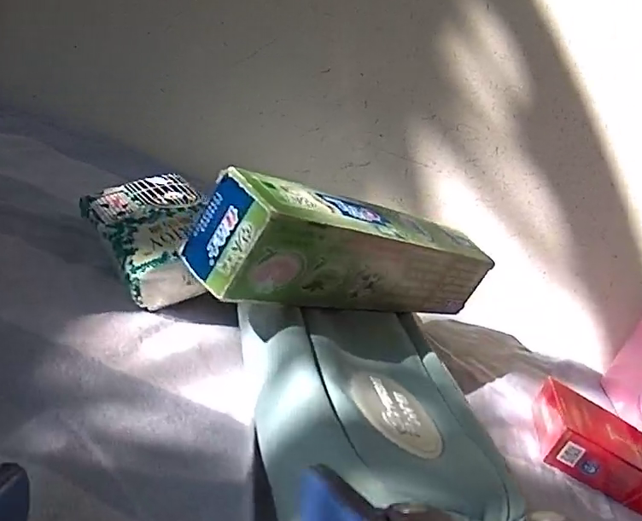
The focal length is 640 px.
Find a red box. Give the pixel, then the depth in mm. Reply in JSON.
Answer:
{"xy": [601, 446], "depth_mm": 313}

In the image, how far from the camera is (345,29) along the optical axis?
41.0 cm

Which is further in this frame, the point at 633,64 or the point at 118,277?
the point at 633,64

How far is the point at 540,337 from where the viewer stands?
19.55 inches

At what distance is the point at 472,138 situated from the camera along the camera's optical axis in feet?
1.433

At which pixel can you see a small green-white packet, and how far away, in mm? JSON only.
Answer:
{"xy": [148, 246], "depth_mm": 274}

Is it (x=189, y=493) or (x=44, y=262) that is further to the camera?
(x=44, y=262)

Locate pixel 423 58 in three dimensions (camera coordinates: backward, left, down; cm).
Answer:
(-41.6, -7.4, -13.6)

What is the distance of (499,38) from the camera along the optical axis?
1.336ft

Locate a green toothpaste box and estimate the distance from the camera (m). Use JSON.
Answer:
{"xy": [336, 250], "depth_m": 0.256}

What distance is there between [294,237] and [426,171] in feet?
0.787

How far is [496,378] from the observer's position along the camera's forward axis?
1.246ft

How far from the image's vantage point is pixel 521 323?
491mm

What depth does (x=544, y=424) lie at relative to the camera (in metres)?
0.337

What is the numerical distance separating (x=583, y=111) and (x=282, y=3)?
0.726ft

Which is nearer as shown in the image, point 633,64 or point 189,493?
point 189,493

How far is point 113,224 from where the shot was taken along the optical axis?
0.286m

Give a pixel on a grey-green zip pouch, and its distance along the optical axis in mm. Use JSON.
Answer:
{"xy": [375, 420], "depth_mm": 219}

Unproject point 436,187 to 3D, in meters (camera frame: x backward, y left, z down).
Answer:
(-0.453, -0.084, -0.053)

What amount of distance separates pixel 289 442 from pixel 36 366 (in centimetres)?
9.6

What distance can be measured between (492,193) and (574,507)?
232 millimetres
